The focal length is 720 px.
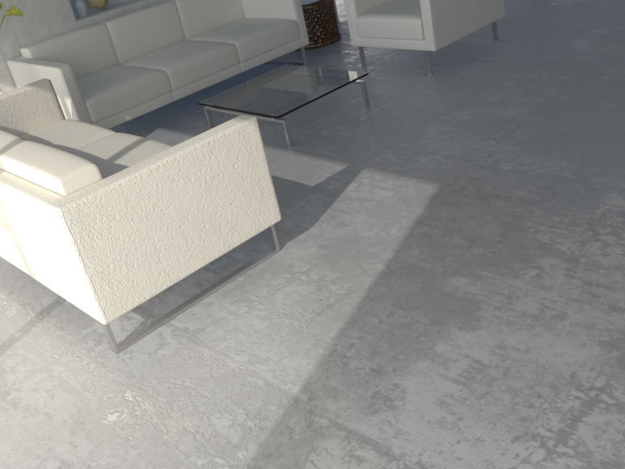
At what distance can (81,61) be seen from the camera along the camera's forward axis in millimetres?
4790

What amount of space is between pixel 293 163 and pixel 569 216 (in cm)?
152

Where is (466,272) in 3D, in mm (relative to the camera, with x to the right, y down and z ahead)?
(544, 133, 2527)

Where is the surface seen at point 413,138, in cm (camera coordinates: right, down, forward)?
(53, -50, 370)

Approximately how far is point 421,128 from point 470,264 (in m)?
1.41

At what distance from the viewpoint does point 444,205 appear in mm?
2992

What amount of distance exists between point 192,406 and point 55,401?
0.49 m

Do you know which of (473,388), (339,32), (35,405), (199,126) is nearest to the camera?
(473,388)

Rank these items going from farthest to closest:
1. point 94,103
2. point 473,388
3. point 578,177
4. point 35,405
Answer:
point 94,103 > point 578,177 > point 35,405 > point 473,388

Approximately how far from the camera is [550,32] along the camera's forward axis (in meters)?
4.89

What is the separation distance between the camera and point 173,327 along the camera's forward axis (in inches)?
103

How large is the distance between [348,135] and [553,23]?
7.10ft

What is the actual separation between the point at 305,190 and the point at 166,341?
3.78 feet

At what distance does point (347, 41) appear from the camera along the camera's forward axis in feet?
19.0

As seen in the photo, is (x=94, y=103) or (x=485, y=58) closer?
(x=94, y=103)

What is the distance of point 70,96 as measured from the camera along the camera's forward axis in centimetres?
420

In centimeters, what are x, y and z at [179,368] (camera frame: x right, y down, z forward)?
(-44, 44, 238)

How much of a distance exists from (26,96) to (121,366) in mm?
2007

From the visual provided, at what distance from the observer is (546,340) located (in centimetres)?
212

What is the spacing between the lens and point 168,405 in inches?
87.7

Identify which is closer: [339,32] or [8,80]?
[8,80]

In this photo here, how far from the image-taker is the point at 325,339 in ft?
7.73

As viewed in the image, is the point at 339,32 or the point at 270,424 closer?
the point at 270,424
